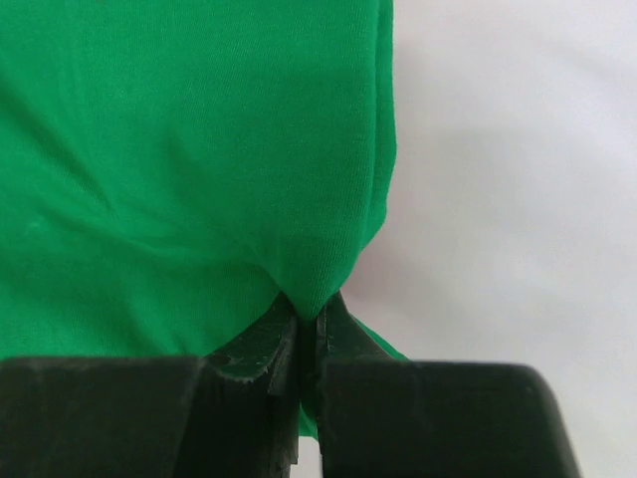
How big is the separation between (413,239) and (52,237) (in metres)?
0.20

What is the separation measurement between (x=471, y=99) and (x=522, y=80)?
0.03 m

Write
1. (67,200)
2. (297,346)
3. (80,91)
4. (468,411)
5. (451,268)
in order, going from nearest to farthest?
(468,411), (297,346), (80,91), (67,200), (451,268)

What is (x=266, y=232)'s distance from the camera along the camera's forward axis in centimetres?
13.6

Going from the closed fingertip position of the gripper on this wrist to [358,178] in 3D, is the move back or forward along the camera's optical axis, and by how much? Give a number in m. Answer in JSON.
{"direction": "back", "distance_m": 0.027}

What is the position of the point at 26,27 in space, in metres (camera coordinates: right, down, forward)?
(-0.130, -0.091, 0.168)

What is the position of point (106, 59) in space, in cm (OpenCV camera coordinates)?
(-9.1, -7.4, 16.1)

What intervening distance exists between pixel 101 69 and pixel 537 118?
204mm

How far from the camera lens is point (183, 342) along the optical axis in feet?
0.59

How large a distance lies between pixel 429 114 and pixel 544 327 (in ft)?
0.45

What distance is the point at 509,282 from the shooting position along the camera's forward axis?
0.689 ft

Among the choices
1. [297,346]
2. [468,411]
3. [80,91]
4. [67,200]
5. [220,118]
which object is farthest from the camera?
[67,200]

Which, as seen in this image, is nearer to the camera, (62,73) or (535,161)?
(62,73)

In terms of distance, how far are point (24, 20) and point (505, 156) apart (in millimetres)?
235

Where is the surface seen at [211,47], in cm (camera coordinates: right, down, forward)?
(-4.2, -7.0, 14.3)

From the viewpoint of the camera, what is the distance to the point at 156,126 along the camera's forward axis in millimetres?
159

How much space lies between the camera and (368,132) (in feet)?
0.40

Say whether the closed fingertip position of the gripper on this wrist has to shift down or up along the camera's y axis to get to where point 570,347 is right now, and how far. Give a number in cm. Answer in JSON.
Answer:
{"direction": "down", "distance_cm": 3.6}

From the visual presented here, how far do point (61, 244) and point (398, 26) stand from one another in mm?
236

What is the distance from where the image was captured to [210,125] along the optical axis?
0.483 ft

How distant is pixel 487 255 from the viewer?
21.8 centimetres

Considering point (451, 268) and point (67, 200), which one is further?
point (451, 268)

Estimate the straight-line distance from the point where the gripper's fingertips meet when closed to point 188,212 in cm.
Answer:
6.2

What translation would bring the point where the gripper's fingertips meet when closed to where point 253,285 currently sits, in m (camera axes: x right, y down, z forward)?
(-0.025, 0.002, 0.013)

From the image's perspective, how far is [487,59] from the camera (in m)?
0.21

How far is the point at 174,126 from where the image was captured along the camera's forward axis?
0.508ft

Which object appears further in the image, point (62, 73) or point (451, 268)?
point (451, 268)
